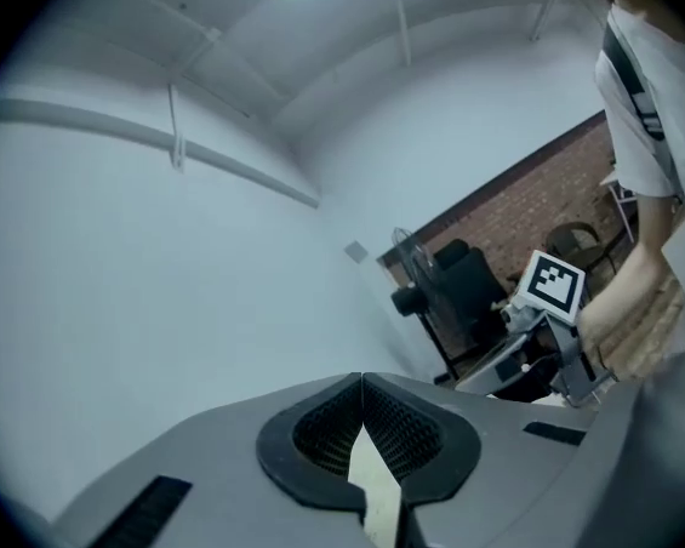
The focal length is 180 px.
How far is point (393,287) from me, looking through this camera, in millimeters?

1728 mm

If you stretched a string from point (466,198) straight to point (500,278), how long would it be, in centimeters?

84.2 cm

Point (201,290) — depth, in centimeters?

43.0 cm

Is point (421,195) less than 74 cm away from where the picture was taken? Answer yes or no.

no

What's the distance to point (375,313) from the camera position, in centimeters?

136.7 cm

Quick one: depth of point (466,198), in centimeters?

140.2 cm

